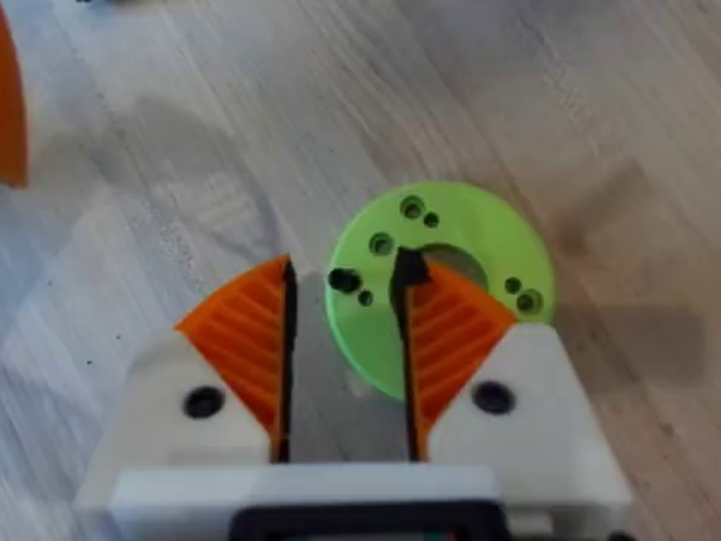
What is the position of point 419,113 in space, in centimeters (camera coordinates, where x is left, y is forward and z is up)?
(-2.7, 25.5, 7.3)

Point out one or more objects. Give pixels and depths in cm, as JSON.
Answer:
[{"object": "small black screw", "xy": [340, 281], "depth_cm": 22.6}, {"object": "worktop", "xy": [628, 136], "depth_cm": 24.9}]

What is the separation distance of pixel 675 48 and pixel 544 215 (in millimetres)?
97

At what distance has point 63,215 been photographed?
259 millimetres

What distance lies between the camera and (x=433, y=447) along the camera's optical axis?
14.6 cm

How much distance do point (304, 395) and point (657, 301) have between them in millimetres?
157

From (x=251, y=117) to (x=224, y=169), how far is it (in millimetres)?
28

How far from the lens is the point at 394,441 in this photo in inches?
9.40

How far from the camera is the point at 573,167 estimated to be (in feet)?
0.815

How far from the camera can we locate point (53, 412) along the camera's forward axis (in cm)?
24.8

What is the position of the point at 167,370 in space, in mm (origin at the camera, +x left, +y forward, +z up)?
(59, 166, -31)

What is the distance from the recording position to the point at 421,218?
230 mm

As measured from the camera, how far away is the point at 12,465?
246mm

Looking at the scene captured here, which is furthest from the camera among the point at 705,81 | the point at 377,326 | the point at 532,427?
the point at 705,81

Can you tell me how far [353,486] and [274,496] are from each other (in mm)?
18

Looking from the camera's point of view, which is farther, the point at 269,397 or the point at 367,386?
the point at 367,386

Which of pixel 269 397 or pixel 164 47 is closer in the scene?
pixel 269 397

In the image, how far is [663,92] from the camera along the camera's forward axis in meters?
0.250
